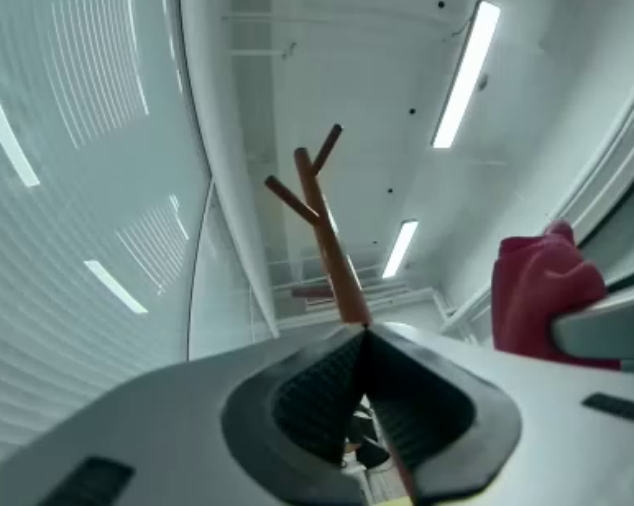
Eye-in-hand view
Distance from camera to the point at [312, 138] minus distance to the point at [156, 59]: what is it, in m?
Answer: Around 1.53m.
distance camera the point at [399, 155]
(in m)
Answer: Around 2.37m.
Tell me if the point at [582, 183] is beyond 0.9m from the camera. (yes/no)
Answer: Yes.
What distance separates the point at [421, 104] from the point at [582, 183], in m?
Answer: Around 1.73m.
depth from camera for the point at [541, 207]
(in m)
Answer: Around 2.11m.
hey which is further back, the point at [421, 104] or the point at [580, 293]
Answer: The point at [421, 104].
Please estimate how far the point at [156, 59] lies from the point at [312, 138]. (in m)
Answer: Around 1.67m.
